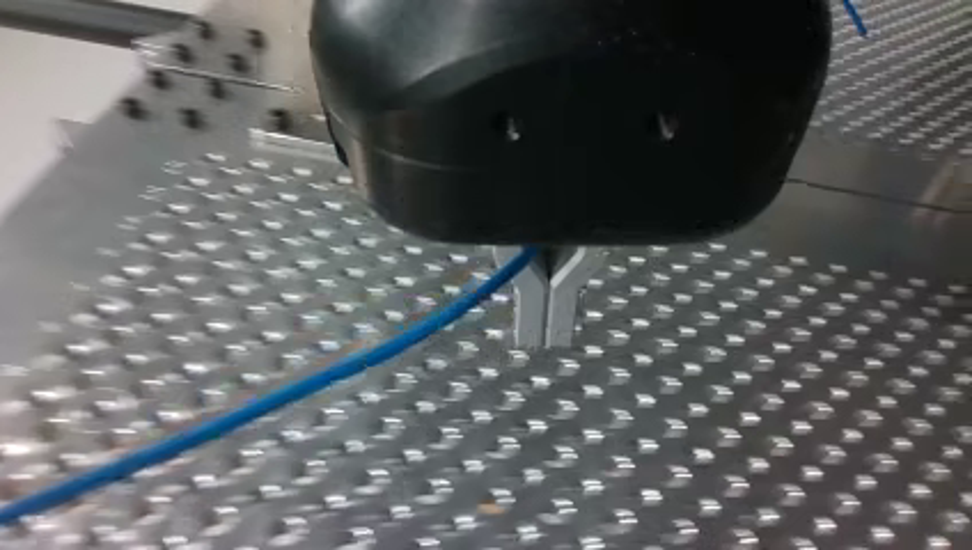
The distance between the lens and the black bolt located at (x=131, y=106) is 13 inches.
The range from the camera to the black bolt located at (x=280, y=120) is 14 inches.
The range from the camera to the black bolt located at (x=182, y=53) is 15 inches.
